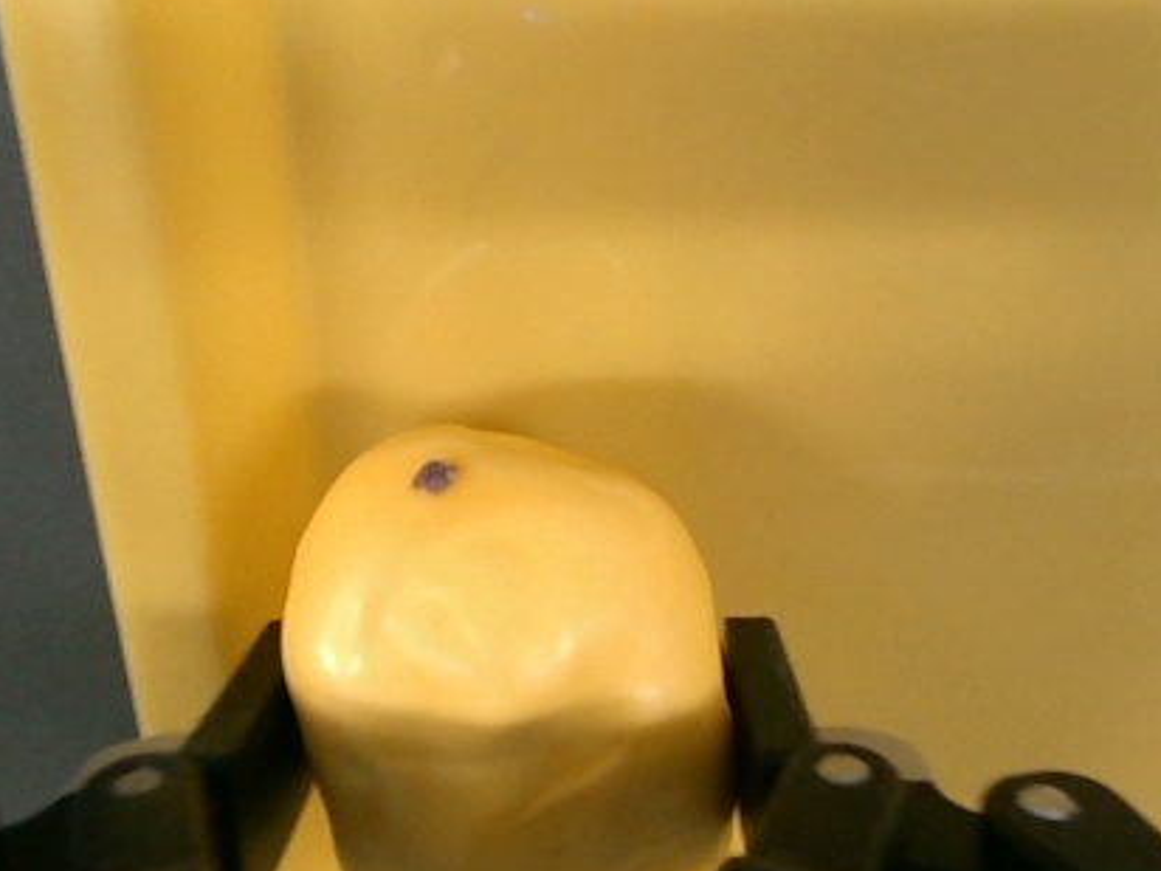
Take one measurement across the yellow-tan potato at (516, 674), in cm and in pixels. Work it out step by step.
True span: about 5.0 cm
Opposite edges: (305, 737), (716, 616)
Apparent span = sqrt((716 - 305)^2 + (737 - 616)^2) = 428 px
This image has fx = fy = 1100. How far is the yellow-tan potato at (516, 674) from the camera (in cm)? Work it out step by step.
Distance from the camera = focal length * true span / apparent span = 1100 * 5.0 / 428 = 12.9 cm
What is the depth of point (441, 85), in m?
0.15
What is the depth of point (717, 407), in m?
0.17
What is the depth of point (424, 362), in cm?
16.5
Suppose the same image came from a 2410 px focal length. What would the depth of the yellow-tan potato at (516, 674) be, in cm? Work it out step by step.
Distance from the camera = focal length * true span / apparent span = 2410 * 5.0 / 428 = 28.2 cm
